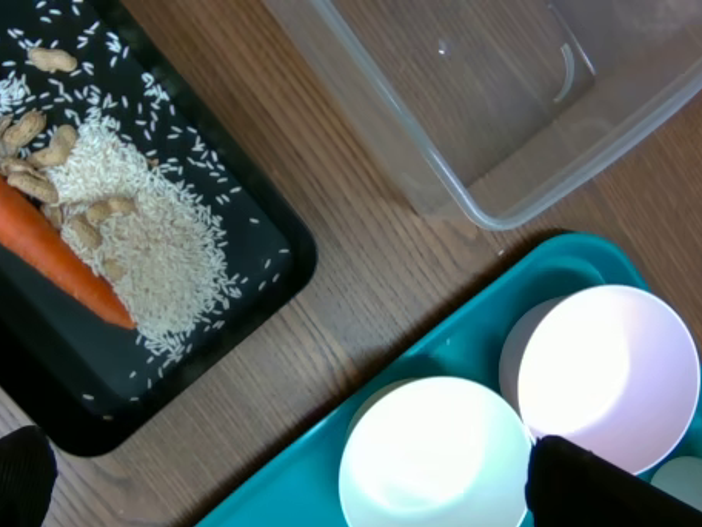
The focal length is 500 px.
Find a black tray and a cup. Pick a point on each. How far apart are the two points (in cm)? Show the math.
Black tray: at (25, 330), depth ≈ 30.8 cm
Cup: at (601, 369), depth ≈ 33.3 cm
Difference across the image ≈ 37.4 cm
Depth difference = 33.3 − 30.8 = 2.5 cm
Distance = √(difference across the image² + depth difference²) = √(37.4² + 2.5²) = 37.5 cm
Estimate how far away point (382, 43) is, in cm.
32.3
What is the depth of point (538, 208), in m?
0.24
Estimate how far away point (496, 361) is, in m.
0.34
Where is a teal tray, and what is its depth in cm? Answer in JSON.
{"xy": [279, 516], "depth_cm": 33.0}
